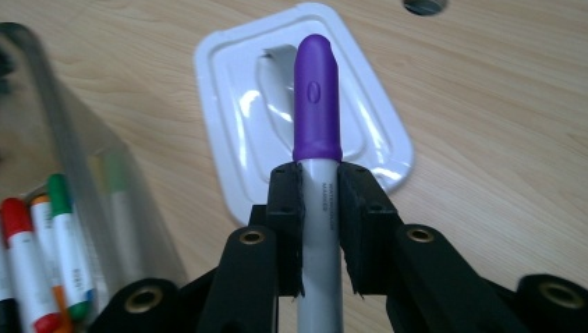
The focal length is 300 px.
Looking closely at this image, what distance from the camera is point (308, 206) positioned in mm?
94

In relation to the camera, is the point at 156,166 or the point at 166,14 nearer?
the point at 156,166

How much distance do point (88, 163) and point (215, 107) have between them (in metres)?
0.16

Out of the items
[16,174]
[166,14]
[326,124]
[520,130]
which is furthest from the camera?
[166,14]

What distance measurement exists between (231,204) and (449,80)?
238 millimetres

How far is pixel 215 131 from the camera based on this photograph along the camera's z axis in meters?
0.29

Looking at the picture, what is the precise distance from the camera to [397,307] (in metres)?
0.07

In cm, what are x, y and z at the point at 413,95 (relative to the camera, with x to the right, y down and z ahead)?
(11.5, -6.9, 29.2)

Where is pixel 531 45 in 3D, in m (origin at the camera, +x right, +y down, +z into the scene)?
(0.237, -0.121, 0.300)

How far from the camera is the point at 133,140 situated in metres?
0.31

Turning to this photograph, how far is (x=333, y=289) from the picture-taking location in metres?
0.09

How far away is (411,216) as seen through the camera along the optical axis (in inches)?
9.66

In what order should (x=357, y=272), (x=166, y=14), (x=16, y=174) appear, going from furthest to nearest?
(x=166, y=14) > (x=16, y=174) > (x=357, y=272)

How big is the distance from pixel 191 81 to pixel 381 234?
0.31 m

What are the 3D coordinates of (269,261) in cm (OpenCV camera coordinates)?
(-0.5, 1.9, 6.2)

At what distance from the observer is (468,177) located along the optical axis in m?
0.25

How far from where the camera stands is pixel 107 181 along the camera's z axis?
26.9cm

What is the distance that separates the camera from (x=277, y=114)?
28.8cm

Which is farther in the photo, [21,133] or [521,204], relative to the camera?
[21,133]

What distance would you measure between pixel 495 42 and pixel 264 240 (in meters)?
0.35

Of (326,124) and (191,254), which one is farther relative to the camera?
(191,254)

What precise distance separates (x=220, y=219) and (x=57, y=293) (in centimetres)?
13.2

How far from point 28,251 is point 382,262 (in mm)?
289
